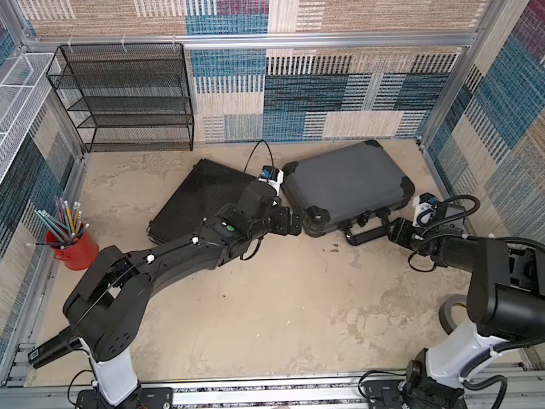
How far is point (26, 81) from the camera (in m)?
0.917
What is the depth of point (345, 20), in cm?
93.9
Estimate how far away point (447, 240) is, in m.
0.706
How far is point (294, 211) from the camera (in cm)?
78.5
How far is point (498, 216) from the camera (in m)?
0.929
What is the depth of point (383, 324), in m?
0.855
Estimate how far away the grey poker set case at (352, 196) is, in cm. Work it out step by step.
Endpoints: (337, 148), (366, 243)
Real span ~ 28.4 cm
Span in pixels = sqrt((366 - 337)**2 + (243 - 148)**2) = 99 px
Focal length ~ 360 px
Depth = focal length * real span / span in pixels = 360 * 28.4 / 99 = 103.3 cm
